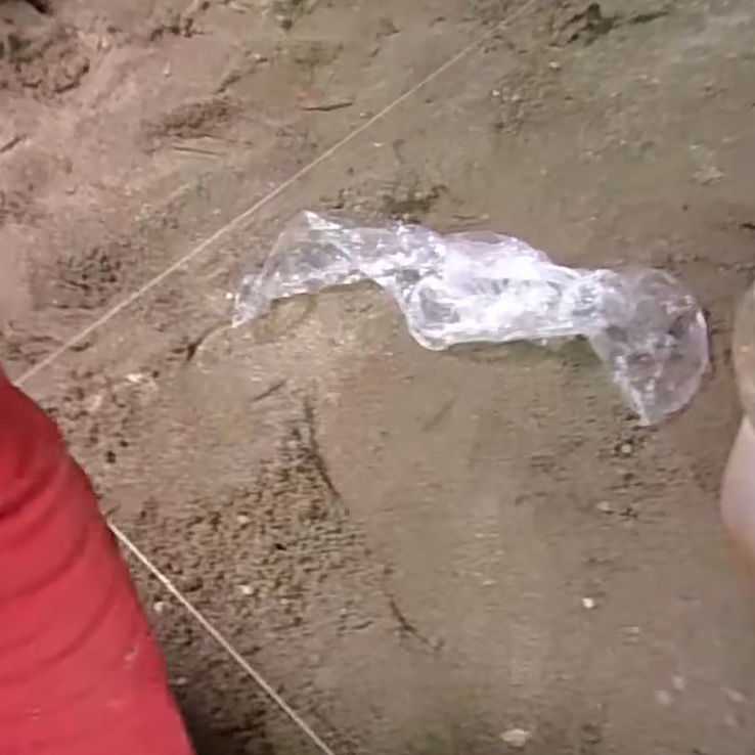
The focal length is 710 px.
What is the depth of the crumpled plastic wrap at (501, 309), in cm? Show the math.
Endpoints: (266, 255), (709, 364)
Real size ≈ 38.9 cm
Apparent size = √((709 - 266)² + (364 - 255)²) = 456 px
Depth = focal length · real size / apparent size = 710 · 38.9 / 456 = 60.6 cm
